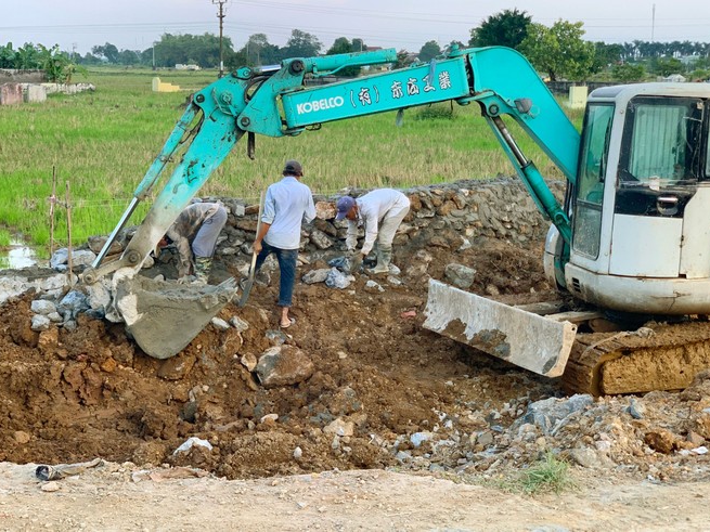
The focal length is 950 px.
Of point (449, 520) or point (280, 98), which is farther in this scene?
point (280, 98)

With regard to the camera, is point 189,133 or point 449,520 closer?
point 449,520

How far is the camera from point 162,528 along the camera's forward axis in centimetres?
511

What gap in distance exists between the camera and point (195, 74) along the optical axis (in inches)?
2931

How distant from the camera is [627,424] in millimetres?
6605

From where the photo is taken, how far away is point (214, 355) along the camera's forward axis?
330 inches

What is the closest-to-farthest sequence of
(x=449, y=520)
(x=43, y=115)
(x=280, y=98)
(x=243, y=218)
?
(x=449, y=520), (x=280, y=98), (x=243, y=218), (x=43, y=115)

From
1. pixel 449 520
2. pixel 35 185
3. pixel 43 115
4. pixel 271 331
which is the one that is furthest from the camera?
pixel 43 115

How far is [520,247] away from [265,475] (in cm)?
696

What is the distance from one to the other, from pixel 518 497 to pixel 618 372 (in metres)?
2.62

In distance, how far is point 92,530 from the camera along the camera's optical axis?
5073mm

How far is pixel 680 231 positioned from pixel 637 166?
0.63 meters

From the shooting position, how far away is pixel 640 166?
7615 millimetres

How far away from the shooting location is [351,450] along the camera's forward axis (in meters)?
6.74

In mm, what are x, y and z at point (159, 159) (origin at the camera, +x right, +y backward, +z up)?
(-1521, -7389, 828)

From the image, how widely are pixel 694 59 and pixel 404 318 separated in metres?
74.8

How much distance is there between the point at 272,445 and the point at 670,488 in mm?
2602

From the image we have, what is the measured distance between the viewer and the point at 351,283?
34.1 feet

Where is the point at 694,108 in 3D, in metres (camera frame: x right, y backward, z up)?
(2.69, -7.52, 1.24)

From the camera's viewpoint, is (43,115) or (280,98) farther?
(43,115)

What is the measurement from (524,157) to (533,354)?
5.83 feet

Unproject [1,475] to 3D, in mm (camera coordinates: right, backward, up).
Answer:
(-2253, -6038, -1334)

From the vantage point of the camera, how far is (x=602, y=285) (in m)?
7.88
